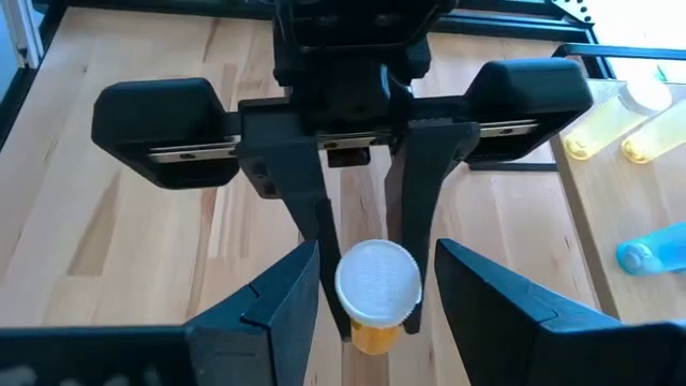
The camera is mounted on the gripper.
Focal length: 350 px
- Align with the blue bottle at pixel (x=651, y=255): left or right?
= right
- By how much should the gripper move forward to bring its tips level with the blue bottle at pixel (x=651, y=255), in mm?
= 83
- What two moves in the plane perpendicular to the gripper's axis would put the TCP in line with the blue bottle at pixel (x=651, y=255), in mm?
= 168 to the right, then 50 down
